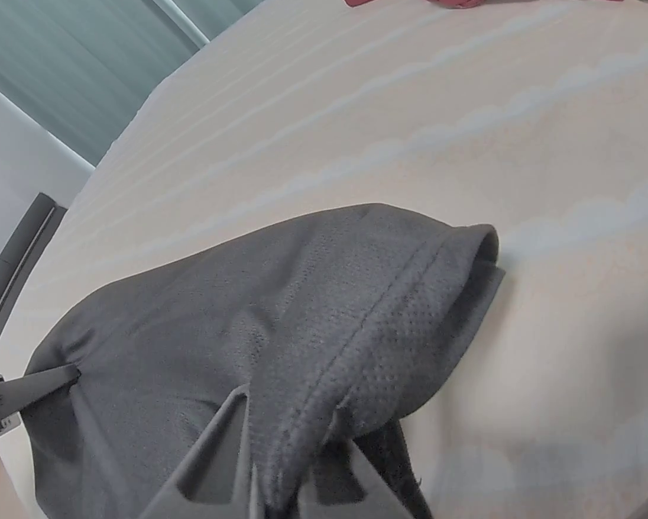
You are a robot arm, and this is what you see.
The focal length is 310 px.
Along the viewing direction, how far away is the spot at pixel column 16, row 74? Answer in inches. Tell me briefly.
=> About 46.4 in.
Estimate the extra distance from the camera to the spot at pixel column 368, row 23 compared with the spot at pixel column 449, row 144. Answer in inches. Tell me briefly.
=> Just about 4.9 in.
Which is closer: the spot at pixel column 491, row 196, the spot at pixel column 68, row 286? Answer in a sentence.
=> It looks like the spot at pixel column 491, row 196 is nearer.
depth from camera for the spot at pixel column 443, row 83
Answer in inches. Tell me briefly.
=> Approximately 6.7 in.
